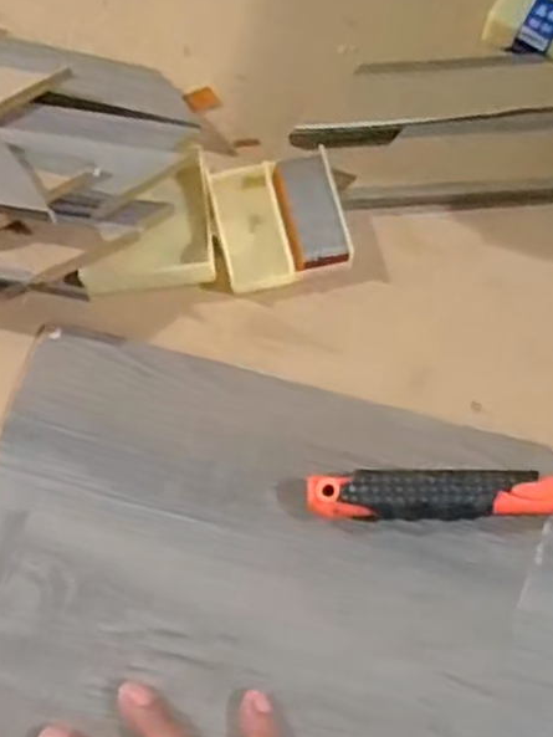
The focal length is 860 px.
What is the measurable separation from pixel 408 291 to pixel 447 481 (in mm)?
114

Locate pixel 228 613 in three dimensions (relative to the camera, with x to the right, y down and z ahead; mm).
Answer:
(-22, 111, 385)

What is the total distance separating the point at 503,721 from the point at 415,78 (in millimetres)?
351

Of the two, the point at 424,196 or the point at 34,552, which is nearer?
the point at 34,552

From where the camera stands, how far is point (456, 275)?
0.463 meters

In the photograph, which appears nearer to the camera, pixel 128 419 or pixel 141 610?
pixel 141 610

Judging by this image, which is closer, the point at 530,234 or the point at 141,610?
the point at 141,610

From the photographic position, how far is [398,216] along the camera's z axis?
47.3cm

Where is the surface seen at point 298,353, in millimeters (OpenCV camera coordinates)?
(12, -8, 452)

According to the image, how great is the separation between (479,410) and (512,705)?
0.478 ft

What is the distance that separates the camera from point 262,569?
15.63 inches

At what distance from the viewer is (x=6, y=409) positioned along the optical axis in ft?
1.443

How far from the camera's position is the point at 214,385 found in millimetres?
445

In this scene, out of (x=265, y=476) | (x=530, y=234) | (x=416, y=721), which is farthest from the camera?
(x=530, y=234)

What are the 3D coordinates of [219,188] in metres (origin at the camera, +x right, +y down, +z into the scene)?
(-0.031, -0.098, 0.481)

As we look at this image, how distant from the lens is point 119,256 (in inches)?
18.35

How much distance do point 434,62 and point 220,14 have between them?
0.134 metres

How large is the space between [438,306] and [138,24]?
254 mm

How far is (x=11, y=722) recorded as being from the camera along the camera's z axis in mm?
362

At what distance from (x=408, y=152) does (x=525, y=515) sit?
208mm

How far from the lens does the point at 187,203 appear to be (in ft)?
1.561

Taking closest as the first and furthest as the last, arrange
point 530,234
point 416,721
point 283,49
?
point 416,721, point 530,234, point 283,49

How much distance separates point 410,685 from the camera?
0.367 m
